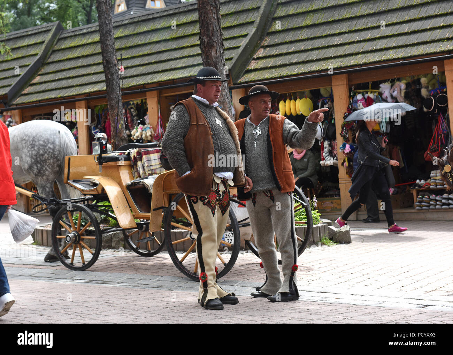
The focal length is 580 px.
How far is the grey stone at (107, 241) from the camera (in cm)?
989.8
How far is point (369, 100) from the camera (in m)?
12.11
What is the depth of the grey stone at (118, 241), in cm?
984.4
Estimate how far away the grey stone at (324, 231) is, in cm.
930.5
